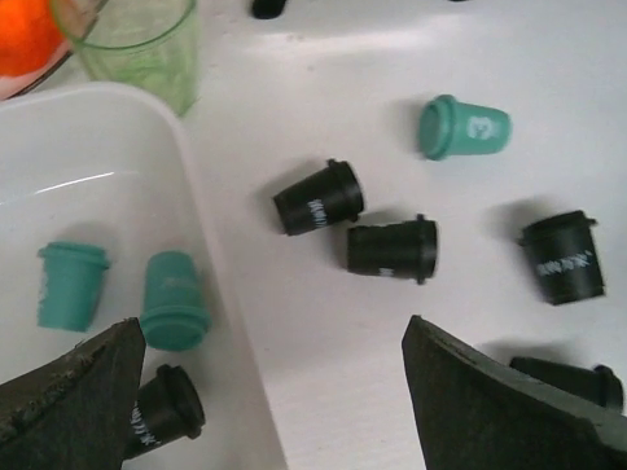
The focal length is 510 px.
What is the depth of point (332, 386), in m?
0.253
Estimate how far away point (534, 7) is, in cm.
33.4
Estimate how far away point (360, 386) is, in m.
0.253
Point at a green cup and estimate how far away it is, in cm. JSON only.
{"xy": [455, 128], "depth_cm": 26.9}
